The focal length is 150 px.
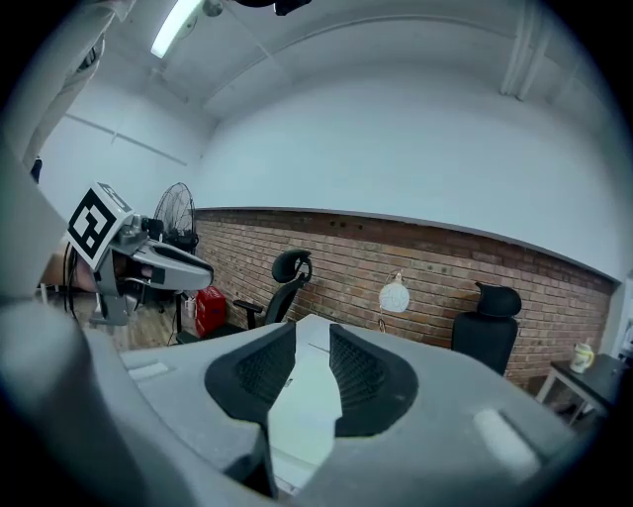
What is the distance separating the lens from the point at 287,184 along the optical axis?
1.028 metres

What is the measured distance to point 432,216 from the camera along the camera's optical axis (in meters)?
0.627

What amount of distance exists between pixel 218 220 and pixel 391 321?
1.985 metres

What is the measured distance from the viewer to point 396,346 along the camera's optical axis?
70mm

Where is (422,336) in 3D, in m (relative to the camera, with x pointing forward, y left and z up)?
(0.679, -0.620, -0.487)

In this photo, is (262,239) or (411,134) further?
(262,239)

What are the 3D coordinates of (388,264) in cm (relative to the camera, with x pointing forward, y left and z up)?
(81.8, -42.9, -8.0)

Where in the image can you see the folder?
(303,406)

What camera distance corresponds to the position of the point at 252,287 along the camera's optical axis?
48.67 inches

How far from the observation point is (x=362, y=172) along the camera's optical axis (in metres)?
0.801

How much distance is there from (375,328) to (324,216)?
791 mm

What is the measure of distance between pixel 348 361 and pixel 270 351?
1.93 inches

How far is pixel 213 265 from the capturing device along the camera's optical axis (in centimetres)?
155.9

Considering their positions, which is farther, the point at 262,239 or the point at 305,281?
the point at 262,239

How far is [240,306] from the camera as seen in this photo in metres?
1.026

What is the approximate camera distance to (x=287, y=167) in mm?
1048

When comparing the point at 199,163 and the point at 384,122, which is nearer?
the point at 384,122

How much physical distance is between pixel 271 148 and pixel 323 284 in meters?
1.243
